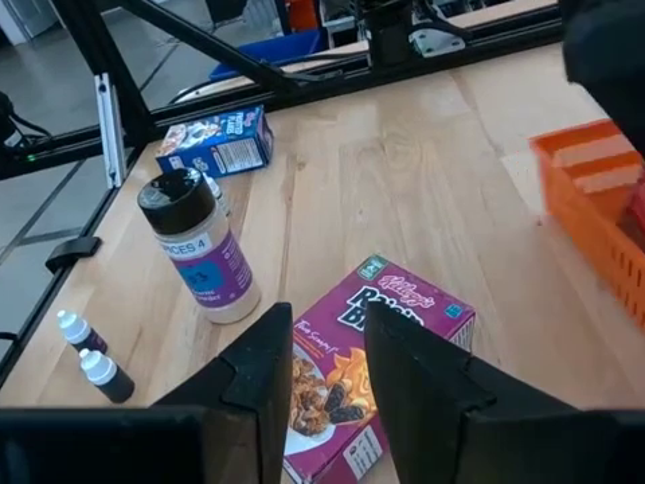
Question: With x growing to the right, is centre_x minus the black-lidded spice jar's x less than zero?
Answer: no

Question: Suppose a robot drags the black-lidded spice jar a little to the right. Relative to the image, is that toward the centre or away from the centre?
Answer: toward the centre

